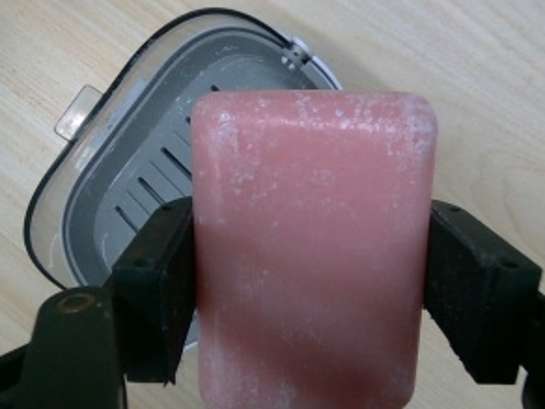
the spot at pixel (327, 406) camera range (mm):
87
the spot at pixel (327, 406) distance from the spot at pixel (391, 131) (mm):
59
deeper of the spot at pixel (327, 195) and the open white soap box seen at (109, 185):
open white soap box seen at (109, 185)
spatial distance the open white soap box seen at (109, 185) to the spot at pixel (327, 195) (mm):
124
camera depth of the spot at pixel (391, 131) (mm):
77
